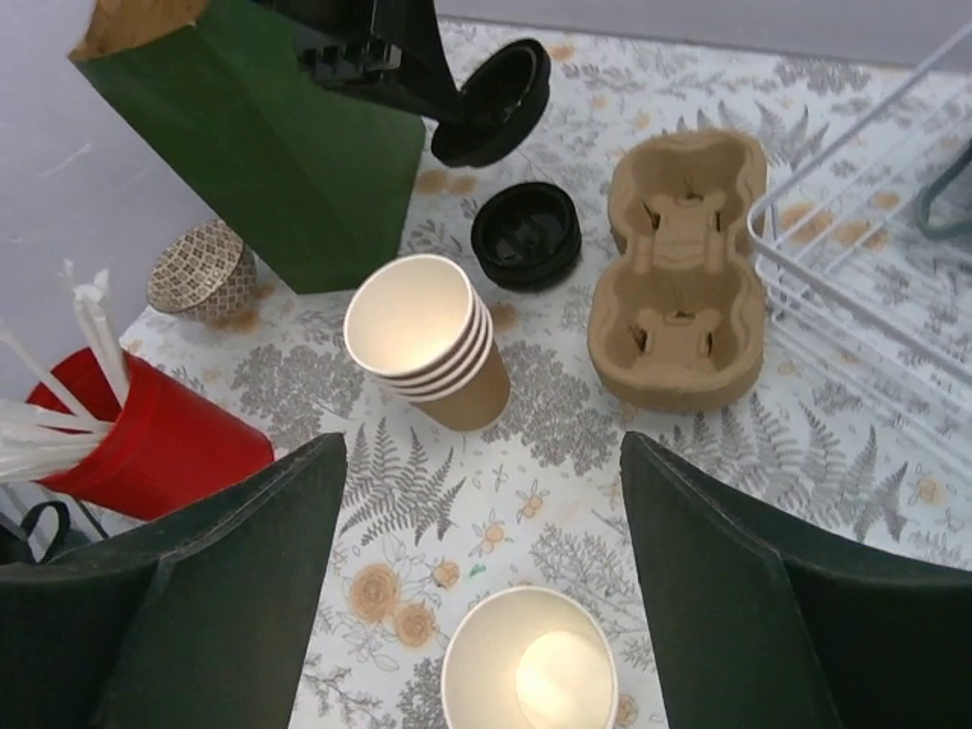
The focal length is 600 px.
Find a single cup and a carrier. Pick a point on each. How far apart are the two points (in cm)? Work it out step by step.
Single cup: at (532, 676), depth ≈ 36.9 cm
Carrier: at (684, 266), depth ≈ 39.2 cm
Offset across the image ≈ 27.8 cm
Depth offset = 39.2 - 36.9 = 2.3 cm
Total distance = √(offset across the image² + depth offset²) = √(27.8² + 2.3²) = 27.9 cm
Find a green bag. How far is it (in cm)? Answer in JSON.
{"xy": [258, 137], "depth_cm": 42.0}
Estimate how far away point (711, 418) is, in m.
0.410
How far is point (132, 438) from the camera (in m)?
0.388
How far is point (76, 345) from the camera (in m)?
0.686
